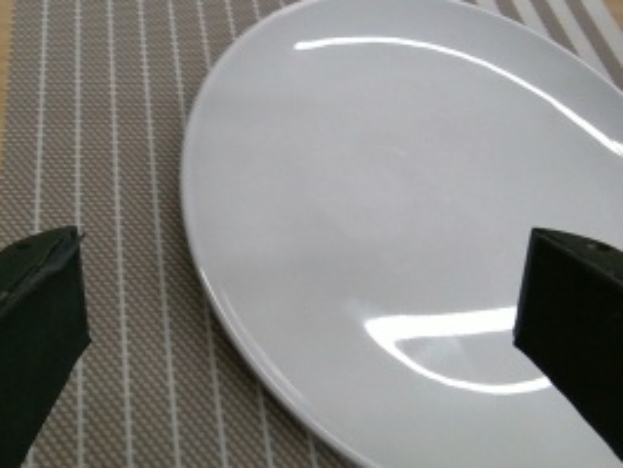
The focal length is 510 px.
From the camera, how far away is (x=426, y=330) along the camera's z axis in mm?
176

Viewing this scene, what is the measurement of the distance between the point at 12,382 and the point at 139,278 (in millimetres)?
94

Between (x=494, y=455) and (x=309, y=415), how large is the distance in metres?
0.06

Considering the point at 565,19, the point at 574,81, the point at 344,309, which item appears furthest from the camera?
the point at 565,19

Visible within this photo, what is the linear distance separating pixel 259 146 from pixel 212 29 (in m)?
0.07

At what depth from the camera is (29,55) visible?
181 millimetres

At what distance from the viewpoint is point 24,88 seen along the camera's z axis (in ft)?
0.57

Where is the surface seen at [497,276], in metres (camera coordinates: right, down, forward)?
(0.067, 0.015, 0.194)

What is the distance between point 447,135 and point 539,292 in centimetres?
14.0

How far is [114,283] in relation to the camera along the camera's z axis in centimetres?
15.3

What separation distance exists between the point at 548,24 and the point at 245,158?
0.637 ft

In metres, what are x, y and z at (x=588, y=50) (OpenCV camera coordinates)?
(0.140, -0.093, 0.273)

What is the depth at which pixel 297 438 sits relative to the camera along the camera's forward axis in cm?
14.9

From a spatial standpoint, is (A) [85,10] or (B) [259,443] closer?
(B) [259,443]

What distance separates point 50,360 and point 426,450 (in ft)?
0.36

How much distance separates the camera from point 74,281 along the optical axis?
0.08m

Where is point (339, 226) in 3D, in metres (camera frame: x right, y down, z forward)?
(0.010, -0.003, 0.185)

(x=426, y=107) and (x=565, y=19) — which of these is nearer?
(x=426, y=107)

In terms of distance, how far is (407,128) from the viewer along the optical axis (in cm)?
21.4

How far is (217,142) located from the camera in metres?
0.17

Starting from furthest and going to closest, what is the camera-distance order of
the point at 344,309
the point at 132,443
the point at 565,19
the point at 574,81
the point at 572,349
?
the point at 565,19
the point at 574,81
the point at 344,309
the point at 132,443
the point at 572,349

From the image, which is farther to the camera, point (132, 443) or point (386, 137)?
point (386, 137)

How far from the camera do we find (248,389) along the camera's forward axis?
0.495 ft
